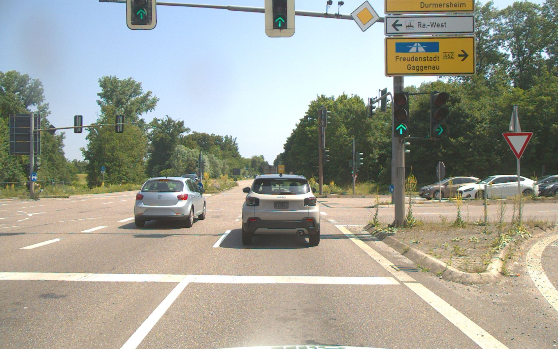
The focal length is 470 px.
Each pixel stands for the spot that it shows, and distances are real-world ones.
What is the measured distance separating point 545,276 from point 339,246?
4.27m

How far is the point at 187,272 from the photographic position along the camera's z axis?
24.4 ft

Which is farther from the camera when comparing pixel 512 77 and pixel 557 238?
pixel 512 77

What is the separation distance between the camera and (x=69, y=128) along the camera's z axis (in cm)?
3672

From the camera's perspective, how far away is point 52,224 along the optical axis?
14498mm

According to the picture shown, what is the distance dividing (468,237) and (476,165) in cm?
4034

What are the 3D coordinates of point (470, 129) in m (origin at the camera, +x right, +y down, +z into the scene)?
(19.62, -4.19, 49.34)

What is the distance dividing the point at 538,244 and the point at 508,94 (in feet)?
145

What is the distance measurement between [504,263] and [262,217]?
4.60 meters

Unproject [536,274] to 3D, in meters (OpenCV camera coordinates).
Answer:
(3.97, 1.54, 7.38)

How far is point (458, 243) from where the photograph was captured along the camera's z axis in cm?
965

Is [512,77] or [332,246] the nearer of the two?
[332,246]

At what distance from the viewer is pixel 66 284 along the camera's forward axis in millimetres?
6434

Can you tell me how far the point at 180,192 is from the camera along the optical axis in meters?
12.9

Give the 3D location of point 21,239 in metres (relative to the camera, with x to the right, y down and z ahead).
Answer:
(-6.18, 1.52, 11.07)

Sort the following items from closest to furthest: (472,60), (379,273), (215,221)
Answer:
(379,273), (472,60), (215,221)

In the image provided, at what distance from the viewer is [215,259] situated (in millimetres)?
8621

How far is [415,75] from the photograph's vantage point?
41.4 feet

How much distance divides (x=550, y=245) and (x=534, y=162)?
1635 inches

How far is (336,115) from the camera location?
65464 millimetres

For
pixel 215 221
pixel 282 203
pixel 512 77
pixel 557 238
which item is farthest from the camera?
pixel 512 77

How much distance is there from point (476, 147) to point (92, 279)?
47.5 metres
